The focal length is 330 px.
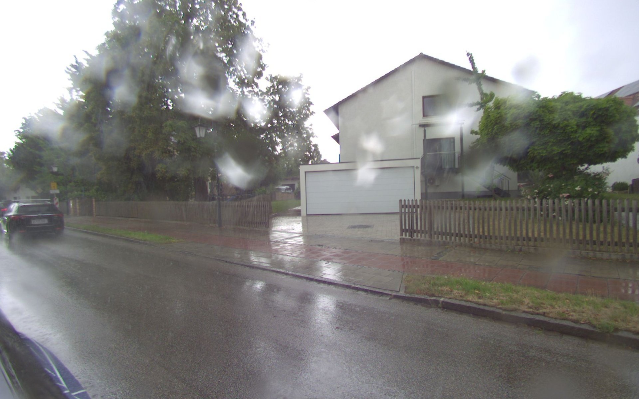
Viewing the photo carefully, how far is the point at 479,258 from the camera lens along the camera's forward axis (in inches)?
299

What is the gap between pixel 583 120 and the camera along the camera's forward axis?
908 cm

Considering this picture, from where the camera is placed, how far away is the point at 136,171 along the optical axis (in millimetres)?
20616

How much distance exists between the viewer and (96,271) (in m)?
7.10

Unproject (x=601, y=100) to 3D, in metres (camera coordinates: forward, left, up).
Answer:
(8.98, -7.76, 2.57)

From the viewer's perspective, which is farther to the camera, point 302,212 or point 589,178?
point 302,212

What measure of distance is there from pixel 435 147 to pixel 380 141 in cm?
354

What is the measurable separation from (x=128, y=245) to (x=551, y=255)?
38.9 feet

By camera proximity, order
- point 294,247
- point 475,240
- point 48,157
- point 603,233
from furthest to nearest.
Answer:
point 48,157
point 294,247
point 475,240
point 603,233

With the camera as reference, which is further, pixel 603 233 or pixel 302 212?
pixel 302 212

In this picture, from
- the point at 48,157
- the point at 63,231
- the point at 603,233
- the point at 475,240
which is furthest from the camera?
the point at 48,157

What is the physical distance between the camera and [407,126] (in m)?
21.9

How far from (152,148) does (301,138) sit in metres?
8.15

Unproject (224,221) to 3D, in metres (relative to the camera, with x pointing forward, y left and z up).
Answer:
(14.18, 3.84, -0.96)

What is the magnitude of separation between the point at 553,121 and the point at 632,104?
2406 millimetres

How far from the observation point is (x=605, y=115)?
8.92 meters

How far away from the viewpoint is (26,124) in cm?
3788

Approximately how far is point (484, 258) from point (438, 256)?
1.01 m

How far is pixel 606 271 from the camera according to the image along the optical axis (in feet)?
20.4

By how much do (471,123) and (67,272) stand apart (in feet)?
70.5

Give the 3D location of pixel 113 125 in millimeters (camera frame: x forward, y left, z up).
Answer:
(21788, 13185, 4665)

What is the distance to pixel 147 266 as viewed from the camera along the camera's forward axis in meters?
21.4

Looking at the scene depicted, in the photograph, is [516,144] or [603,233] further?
[516,144]
